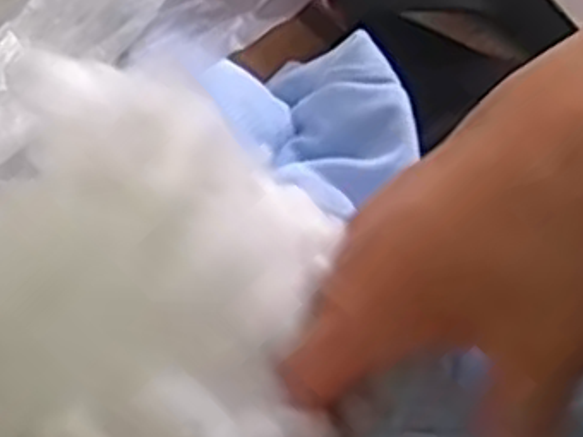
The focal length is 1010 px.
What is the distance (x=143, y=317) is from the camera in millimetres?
242

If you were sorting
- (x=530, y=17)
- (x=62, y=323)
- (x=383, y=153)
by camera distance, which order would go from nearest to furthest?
(x=62, y=323), (x=383, y=153), (x=530, y=17)

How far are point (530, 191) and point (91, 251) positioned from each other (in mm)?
107

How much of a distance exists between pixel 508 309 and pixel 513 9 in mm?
265

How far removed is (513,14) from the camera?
1.591 ft

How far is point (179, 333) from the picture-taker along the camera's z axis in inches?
9.69

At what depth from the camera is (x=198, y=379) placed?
9.92 inches

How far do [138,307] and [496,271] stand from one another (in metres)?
0.088

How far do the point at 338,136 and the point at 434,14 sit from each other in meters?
0.095

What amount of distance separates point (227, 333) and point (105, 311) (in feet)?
0.113

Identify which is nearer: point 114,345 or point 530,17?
point 114,345

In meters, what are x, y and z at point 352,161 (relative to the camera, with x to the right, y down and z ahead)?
(0.026, -0.024, 0.434)

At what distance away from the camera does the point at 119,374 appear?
0.780 ft

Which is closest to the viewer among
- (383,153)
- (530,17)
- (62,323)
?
(62,323)

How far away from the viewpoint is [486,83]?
0.498m

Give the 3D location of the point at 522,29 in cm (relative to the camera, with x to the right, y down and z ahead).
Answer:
(11.0, -9.0, 48.8)

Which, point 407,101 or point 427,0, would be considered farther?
point 427,0

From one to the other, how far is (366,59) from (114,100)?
23.7 cm

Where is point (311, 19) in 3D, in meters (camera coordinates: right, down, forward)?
(0.010, -0.105, 0.534)

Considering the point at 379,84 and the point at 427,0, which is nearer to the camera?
the point at 379,84

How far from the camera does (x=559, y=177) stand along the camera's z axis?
0.247 meters

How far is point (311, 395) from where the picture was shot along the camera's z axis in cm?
27.6

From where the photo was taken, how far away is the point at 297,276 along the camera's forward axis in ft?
0.896
